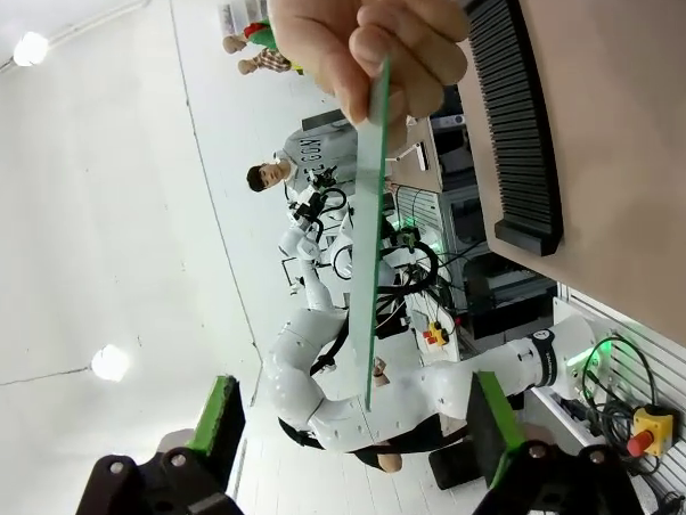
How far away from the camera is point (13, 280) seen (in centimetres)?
455.1

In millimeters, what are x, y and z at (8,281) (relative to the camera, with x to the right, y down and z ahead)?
(-4831, 321, 4513)

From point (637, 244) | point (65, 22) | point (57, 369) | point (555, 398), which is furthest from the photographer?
point (57, 369)

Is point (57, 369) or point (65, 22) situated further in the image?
point (57, 369)

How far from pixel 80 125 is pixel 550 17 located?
5.51 m

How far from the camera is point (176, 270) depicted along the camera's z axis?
508.4cm

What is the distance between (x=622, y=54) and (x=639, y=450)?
2.058 feet

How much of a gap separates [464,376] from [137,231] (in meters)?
5.07

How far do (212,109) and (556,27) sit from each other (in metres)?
4.79

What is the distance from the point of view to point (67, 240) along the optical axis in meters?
4.68

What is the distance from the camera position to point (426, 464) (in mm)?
3170

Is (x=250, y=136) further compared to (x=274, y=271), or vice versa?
(x=274, y=271)

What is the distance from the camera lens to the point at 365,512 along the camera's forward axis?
2.81 metres

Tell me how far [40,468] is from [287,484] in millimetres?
3496

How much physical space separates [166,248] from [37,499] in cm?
366.3

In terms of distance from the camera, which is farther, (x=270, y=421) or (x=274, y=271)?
(x=274, y=271)

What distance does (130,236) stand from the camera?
15.907 feet

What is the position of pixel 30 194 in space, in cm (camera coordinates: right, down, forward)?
(-426.1, -89.1, 439.9)

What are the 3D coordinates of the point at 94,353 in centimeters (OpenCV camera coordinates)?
(-365.9, 139.6, 514.3)

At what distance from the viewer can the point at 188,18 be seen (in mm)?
4210

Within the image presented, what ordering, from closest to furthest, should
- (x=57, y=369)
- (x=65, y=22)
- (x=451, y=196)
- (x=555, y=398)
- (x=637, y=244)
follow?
1. (x=637, y=244)
2. (x=555, y=398)
3. (x=451, y=196)
4. (x=65, y=22)
5. (x=57, y=369)

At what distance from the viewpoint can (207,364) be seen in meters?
5.50

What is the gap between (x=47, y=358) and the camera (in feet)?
16.11
